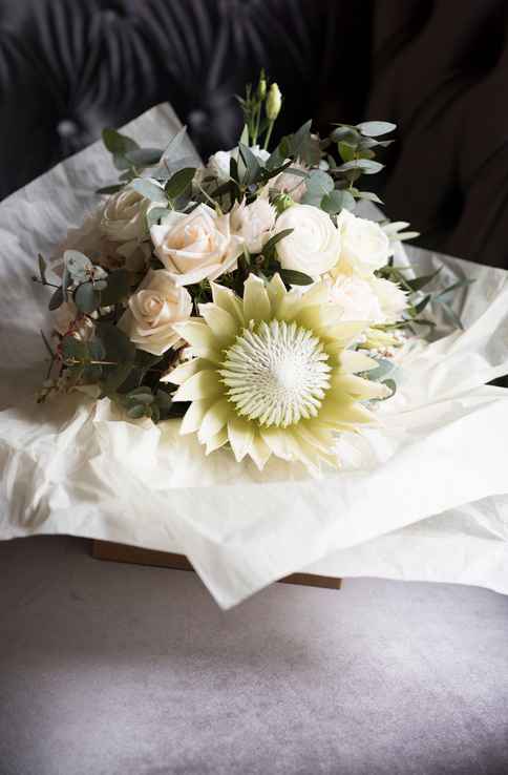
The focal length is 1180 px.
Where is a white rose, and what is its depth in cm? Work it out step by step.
Location: (196, 245)
Edges: (152, 242), (241, 248)
Size in the image = √((241 − 152)² + (248 − 242)²) = 89 px
True size ≈ 6.8 cm
Distance from the camera = focal length × true size / size in the image = 1180 × 6.8 / 89 = 90.2 cm
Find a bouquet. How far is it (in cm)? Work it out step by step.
Location: (240, 291)
Edges: (55, 310), (458, 285)
Size in the image = √((458 − 55)² + (310 − 285)²) = 404 px
True size ≈ 31.7 cm
Distance from the camera = focal length × true size / size in the image = 1180 × 31.7 / 404 = 92.6 cm
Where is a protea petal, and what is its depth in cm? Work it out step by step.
Location: (199, 386)
Edges: (173, 397), (218, 379)
Size in the image = √((218 − 173)² + (397 − 379)²) = 48 px
True size ≈ 3.7 cm
Distance from the camera = focal length × true size / size in the image = 1180 × 3.7 / 48 = 91.0 cm
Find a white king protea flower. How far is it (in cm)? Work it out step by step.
Location: (272, 374)
Edges: (175, 328), (383, 397)
Size in the image = √((383 − 175)² + (397 − 328)²) = 219 px
True size ≈ 16.5 cm
Distance from the camera = focal length × true size / size in the image = 1180 × 16.5 / 219 = 88.9 cm
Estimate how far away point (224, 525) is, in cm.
80.7
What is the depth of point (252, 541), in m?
0.785
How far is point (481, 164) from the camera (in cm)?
118.2
